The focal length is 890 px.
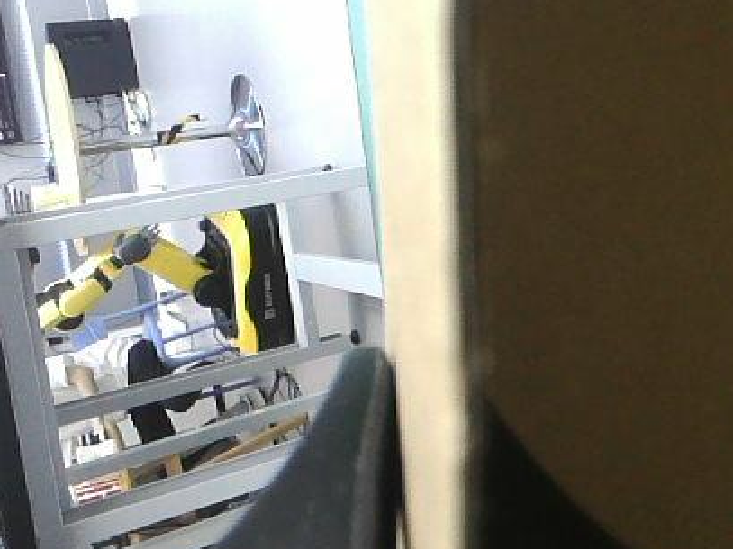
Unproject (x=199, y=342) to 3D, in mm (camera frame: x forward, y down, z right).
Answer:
(3629, 268, -666)

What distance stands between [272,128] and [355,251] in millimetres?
675

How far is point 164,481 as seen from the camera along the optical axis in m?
1.785

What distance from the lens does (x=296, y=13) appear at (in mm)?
2693

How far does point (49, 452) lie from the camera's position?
155.4 cm

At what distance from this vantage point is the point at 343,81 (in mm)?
2494

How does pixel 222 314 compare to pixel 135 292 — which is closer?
pixel 222 314

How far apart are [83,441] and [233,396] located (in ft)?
2.007

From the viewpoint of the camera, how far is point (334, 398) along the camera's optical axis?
102 mm

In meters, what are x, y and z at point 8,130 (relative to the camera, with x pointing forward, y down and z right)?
(4.572, -0.740, -1.824)

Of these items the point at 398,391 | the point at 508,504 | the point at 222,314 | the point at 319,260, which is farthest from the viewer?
the point at 222,314

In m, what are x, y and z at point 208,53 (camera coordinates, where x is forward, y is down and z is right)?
(3.586, -0.905, -0.648)

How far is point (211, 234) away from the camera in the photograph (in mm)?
3452

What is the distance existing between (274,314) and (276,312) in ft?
0.051

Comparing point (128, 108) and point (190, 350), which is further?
point (128, 108)

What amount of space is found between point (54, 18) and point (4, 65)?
344 millimetres

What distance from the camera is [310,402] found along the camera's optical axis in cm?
285.2

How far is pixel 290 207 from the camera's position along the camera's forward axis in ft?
9.463

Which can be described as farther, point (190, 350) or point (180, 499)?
point (190, 350)

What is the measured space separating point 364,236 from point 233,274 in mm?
852

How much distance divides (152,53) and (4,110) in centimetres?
83.4

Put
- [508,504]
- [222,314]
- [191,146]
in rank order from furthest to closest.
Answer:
[191,146]
[222,314]
[508,504]

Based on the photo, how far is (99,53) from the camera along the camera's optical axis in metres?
4.525
